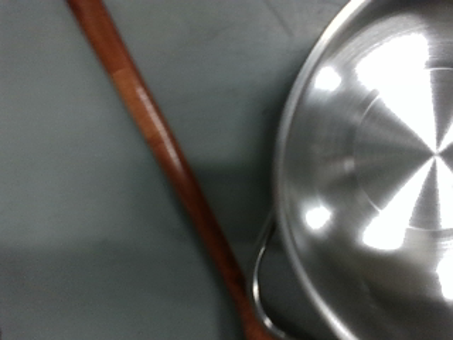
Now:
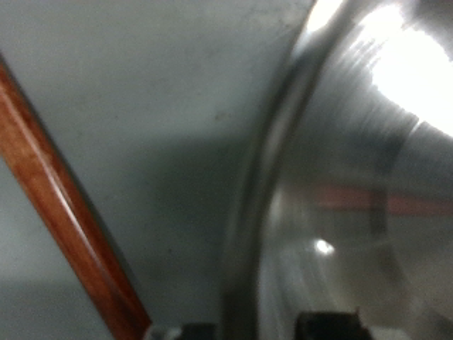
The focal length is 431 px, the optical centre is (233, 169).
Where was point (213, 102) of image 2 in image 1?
[261, 103]
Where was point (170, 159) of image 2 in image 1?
[235, 136]
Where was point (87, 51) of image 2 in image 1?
[188, 72]
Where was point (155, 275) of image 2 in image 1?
[222, 205]
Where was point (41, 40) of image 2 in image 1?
[161, 65]
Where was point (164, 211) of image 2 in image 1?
[230, 167]
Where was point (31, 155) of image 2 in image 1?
[157, 131]
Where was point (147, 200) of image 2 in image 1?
[220, 160]
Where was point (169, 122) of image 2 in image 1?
[235, 114]
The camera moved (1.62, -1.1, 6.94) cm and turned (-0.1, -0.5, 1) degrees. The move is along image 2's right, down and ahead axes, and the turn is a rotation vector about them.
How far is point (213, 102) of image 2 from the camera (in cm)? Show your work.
Same point in image 1: (261, 103)
Lens distortion: small
Without the rotation = (261, 103) rotated by (0.1, 0.5, -1) degrees = (264, 102)
Shift in x = 264 - 213 = 51 px
Pixels from centre = 264 - 233 = 31 px
Depth = (focal length × move right - pixels from centre × move ahead) / shift = (431 × 1.62 - 31 × 6.94) / 51 = (698.22 - 215.14) / 51 = 483.08 / 51 = 9.5 cm
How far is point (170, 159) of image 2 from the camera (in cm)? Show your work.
Same point in image 1: (235, 136)
Lens distortion: small
Without the rotation = (235, 136) rotated by (0.1, 0.5, -1) degrees = (238, 135)
Shift in x = 238 - 170 = 68 px
Pixels from centre = 238 - 233 = 5 px
Depth = (focal length × move right - pixels from centre × move ahead) / shift = (431 × 1.62 - 5 × 6.94) / 68 = (698.22 - 34.7) / 68 = 663.52 / 68 = 9.8 cm
